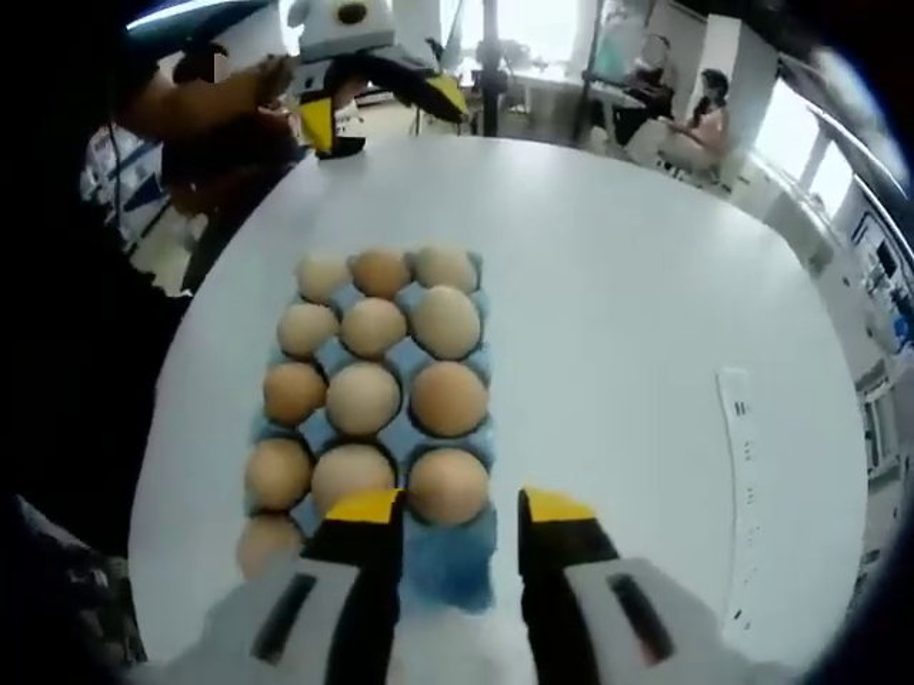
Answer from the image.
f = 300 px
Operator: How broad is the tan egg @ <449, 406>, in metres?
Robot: ~0.038 metres
